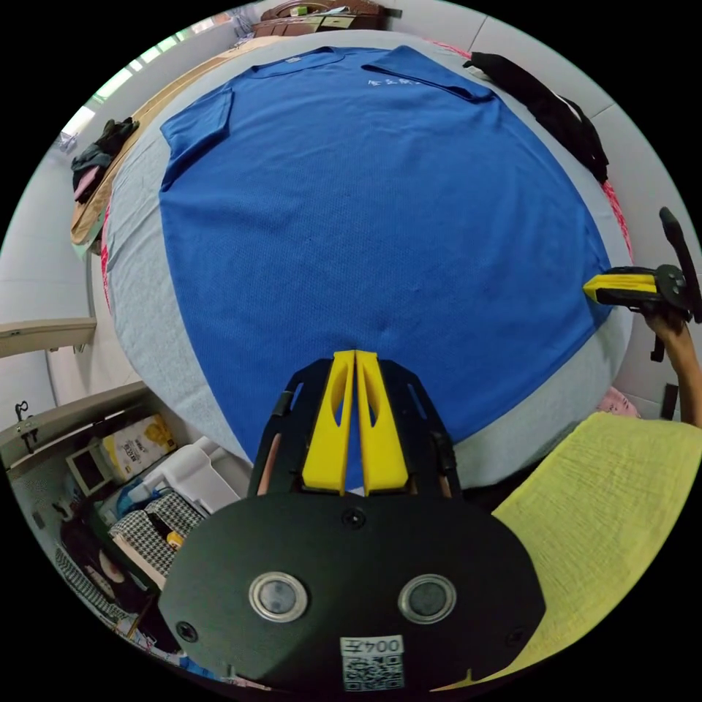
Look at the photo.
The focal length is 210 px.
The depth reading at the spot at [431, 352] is 180 mm.
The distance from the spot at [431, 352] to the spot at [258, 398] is 169 mm.
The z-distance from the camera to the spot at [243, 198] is 159 mm.
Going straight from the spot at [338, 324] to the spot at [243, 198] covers 173 mm.
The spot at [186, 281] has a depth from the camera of 171 mm.
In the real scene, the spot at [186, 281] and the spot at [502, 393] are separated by 363 mm, point to point.
